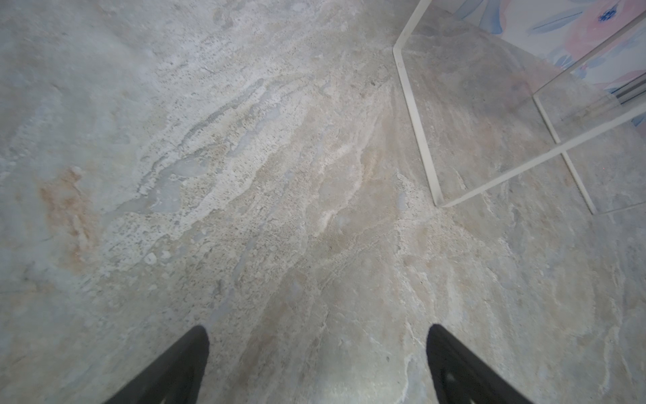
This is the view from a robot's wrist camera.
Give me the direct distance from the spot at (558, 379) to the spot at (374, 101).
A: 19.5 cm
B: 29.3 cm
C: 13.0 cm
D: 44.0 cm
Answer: B
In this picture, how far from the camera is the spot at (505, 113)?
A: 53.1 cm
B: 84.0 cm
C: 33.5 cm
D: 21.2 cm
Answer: C
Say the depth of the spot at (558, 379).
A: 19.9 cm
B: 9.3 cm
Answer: A
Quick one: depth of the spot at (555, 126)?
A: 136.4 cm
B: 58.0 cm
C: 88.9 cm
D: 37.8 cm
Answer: D
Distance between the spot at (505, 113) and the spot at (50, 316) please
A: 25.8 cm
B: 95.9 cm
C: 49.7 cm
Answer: C
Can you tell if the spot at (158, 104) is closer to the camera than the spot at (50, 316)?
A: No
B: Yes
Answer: A
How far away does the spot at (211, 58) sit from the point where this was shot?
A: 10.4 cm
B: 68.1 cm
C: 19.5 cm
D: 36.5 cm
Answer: C
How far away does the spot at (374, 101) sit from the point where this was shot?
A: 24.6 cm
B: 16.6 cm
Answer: A
